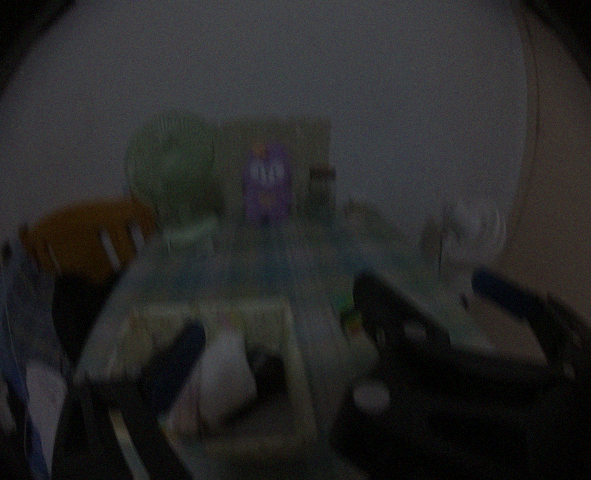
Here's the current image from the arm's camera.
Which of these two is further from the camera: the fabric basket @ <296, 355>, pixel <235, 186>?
Pixel <235, 186>.

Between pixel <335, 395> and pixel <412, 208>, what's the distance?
75.0 cm.

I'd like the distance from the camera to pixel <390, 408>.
3.7 cm.

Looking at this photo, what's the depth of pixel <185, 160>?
40.0 cm.

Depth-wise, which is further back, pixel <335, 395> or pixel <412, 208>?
Pixel <412, 208>.

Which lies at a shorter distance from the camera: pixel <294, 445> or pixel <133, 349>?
Pixel <294, 445>.

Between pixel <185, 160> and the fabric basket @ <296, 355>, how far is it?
42.7 cm.

